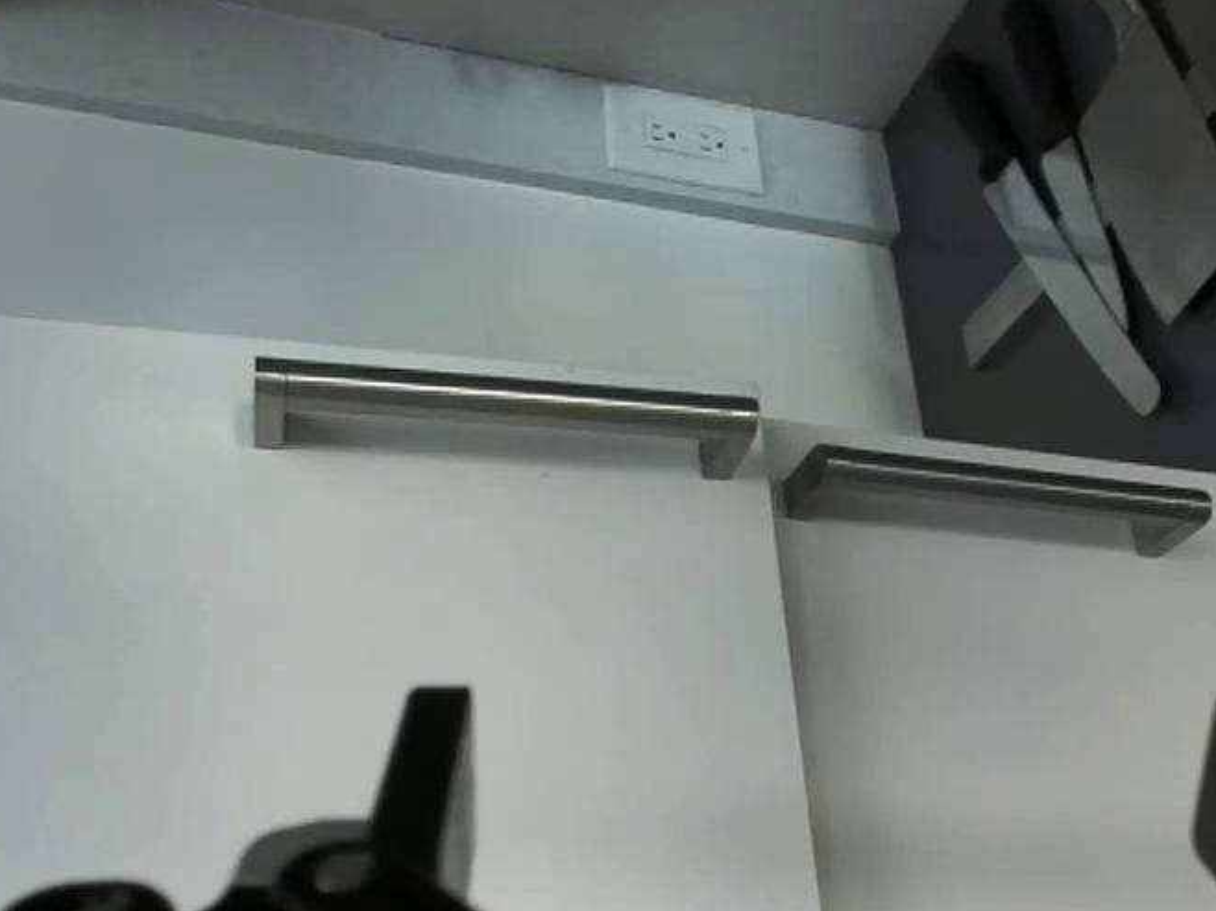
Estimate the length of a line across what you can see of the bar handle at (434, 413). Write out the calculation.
Actual span ≈ 18.7 cm
Opposite edges: (254, 402), (754, 435)
Span in the image = √((754 − 254)² + (435 − 402)²) = 501 px
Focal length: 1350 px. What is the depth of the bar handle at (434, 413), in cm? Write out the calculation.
Depth = focal length × actual span / span in the image = 1350 × 18.7 / 501 = 50.4 cm
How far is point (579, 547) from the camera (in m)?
0.51
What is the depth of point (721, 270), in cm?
101.8
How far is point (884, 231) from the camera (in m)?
1.07
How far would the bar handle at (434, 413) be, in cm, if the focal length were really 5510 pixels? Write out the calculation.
Depth = focal length × actual span / span in the image = 5510 × 18.7 / 501 = 205.7 cm
